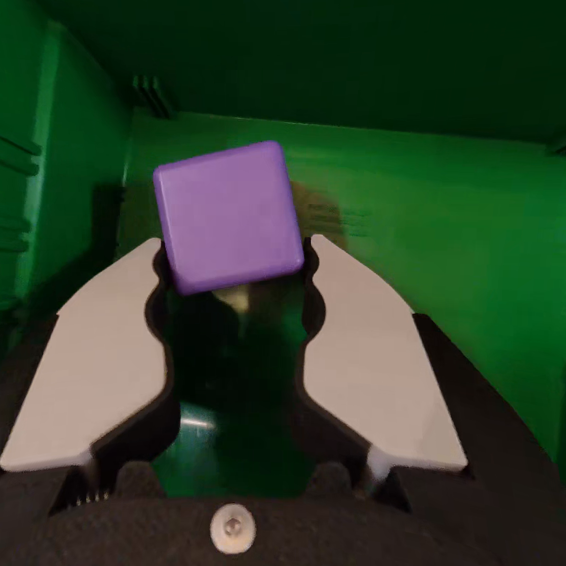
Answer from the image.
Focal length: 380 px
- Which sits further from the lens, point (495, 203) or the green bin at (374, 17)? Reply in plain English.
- Of the green bin at (374, 17) and point (495, 203), the one with the larger depth is point (495, 203).
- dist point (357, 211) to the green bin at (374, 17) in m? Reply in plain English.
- Between point (357, 211) and the green bin at (374, 17), the distance is 0.070 m.
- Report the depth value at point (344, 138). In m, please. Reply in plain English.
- From the lens, point (344, 138) is about 0.154 m away.
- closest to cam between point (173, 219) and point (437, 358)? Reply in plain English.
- Measured from the camera, the closer of point (173, 219) and point (437, 358) is point (437, 358).
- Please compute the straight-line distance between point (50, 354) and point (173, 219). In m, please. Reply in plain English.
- Taking depth into account, point (50, 354) and point (173, 219) are 0.051 m apart.
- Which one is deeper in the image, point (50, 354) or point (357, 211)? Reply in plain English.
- Of the pair point (357, 211) and point (50, 354), the one farther out is point (357, 211).
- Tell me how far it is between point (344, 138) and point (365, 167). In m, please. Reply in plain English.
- The 3D distance between point (344, 138) and point (365, 167) comes to 0.014 m.
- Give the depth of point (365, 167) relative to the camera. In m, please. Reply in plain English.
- The camera is separated from point (365, 167) by 0.154 m.
